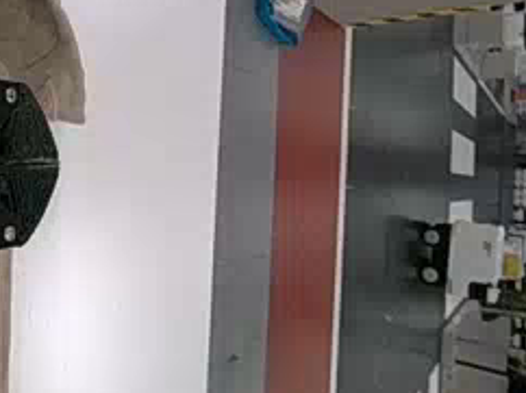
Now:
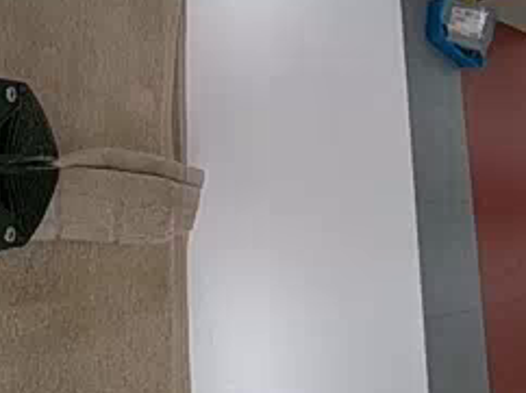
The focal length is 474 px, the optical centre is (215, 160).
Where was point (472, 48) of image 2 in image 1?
[291, 30]
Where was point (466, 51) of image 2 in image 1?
[286, 30]
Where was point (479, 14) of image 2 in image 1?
out of view
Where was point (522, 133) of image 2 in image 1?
[320, 108]
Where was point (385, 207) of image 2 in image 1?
[189, 188]
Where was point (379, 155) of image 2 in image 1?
[189, 143]
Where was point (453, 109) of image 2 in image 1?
[268, 81]
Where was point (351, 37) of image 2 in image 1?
[176, 38]
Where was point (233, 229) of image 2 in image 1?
[54, 207]
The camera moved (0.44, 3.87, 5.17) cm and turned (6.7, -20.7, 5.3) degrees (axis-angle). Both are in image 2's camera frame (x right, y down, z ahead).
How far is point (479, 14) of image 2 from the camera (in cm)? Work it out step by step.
Same point in image 1: out of view, so can't triangulate
Depth: about 189.3 cm
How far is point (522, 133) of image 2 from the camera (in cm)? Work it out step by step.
Same point in image 1: (320, 108)
Lens distortion: small
Without the rotation = (320, 108) rotated by (-6.7, 20.7, -5.3) degrees = (519, 141)
Shift in y = 141 - 133 = 8 px, too small to triangulate
Depth: about 230.0 cm
